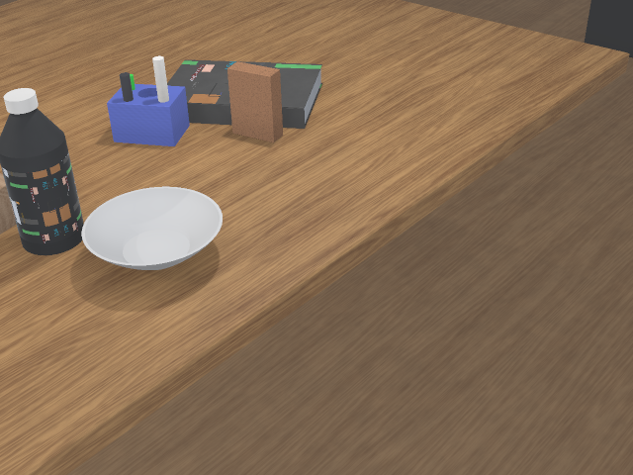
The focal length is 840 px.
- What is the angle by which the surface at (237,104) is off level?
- ~90°
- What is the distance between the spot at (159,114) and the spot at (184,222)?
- ~20.1cm
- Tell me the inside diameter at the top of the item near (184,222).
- ~13.4cm
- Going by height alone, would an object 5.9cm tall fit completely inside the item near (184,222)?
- no
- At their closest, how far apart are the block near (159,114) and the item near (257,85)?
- ~6.2cm
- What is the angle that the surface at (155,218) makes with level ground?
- ~39°
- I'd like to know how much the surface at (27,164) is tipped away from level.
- ~90°
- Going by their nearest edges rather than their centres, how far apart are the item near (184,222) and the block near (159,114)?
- ~15.5cm
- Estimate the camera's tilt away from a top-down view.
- ~55°
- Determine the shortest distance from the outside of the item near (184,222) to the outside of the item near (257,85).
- ~18.1cm
